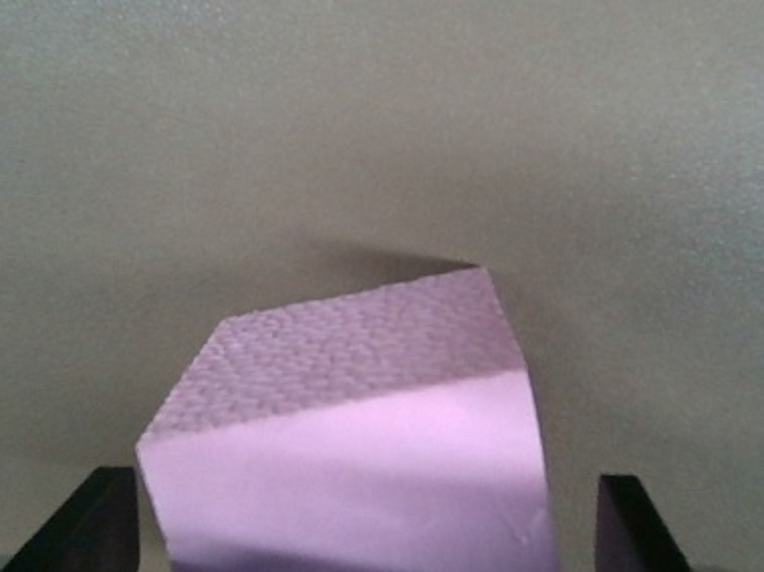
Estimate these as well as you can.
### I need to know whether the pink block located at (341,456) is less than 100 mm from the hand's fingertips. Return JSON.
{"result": true}

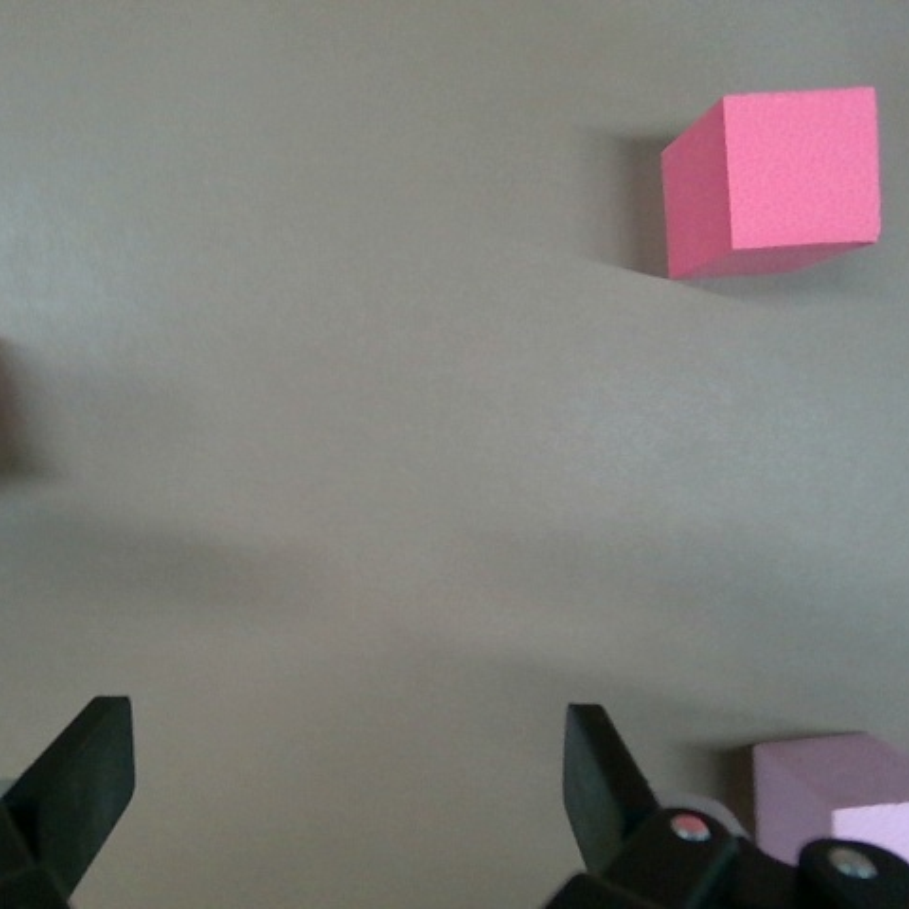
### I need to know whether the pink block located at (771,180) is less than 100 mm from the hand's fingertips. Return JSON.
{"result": false}

